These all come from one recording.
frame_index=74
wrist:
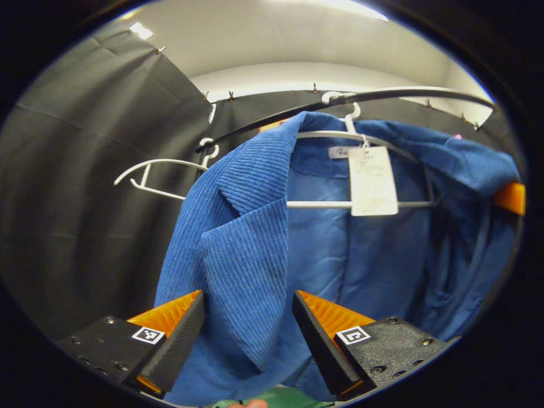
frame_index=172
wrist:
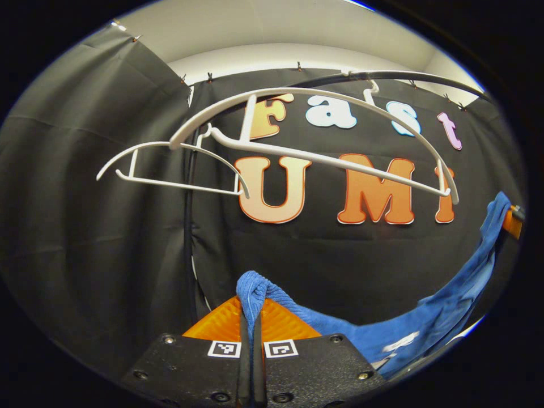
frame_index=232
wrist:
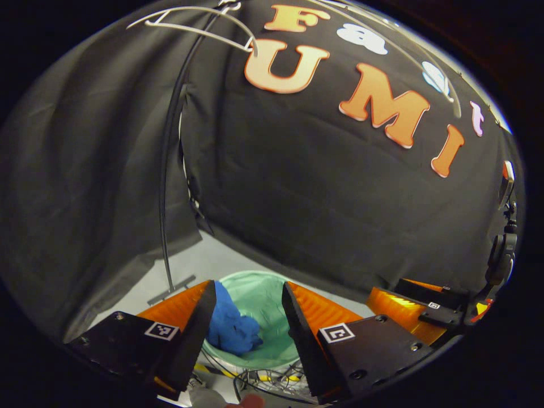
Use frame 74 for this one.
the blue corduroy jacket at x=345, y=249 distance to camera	188 mm
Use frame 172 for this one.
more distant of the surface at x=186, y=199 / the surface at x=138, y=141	The surface at x=138, y=141
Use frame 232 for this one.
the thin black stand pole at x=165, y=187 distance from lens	367 mm
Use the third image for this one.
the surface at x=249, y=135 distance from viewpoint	717 mm
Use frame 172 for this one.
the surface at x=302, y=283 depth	709 mm
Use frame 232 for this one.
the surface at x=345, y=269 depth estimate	1000 mm
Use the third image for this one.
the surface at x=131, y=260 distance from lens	639 mm
